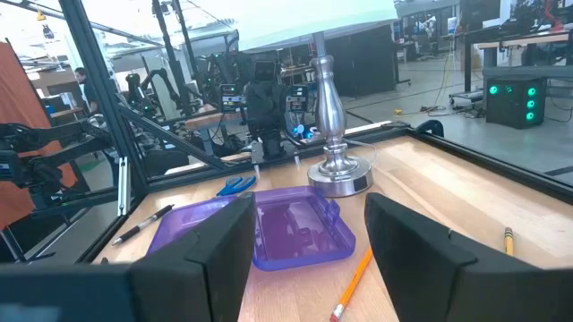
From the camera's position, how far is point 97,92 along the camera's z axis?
2.193ft

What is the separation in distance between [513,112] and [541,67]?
1.684 feet

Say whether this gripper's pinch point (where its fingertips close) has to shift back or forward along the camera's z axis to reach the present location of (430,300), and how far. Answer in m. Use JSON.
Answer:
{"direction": "back", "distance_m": 0.041}

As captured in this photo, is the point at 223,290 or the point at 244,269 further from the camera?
the point at 244,269

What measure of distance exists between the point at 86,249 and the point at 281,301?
423mm

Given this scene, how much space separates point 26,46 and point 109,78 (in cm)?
392.4

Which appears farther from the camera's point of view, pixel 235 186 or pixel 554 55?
pixel 554 55

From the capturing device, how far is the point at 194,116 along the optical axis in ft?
6.483

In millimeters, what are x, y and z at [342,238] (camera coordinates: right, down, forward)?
(77, 108, 401)

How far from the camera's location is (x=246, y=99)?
0.584m

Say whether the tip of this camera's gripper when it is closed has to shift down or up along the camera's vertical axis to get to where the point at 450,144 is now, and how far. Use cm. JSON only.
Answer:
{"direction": "up", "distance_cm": 5.2}

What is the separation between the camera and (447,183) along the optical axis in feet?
1.618

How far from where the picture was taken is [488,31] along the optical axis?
3.359 m

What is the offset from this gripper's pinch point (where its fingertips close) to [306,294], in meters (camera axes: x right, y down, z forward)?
(0.012, 0.135, 0.220)

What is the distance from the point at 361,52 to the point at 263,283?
4811 mm

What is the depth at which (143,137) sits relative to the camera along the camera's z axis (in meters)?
0.785

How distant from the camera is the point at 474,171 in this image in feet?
1.695

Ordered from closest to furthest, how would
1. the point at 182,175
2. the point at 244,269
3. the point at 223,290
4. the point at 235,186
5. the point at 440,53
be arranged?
1. the point at 223,290
2. the point at 244,269
3. the point at 235,186
4. the point at 182,175
5. the point at 440,53

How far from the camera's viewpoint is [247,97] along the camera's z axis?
581 mm

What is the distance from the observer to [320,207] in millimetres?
500

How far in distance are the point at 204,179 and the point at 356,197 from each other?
0.420 metres

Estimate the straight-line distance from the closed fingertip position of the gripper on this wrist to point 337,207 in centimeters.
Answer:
36.9

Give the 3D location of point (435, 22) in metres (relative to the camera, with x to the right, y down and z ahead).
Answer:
(2.239, -2.065, 4.326)

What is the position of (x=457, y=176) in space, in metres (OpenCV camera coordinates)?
(0.301, 0.029, 0.509)

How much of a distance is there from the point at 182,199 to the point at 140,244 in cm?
17.7

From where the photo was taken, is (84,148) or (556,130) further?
(556,130)

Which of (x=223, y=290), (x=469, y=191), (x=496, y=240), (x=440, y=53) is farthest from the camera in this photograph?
(x=440, y=53)
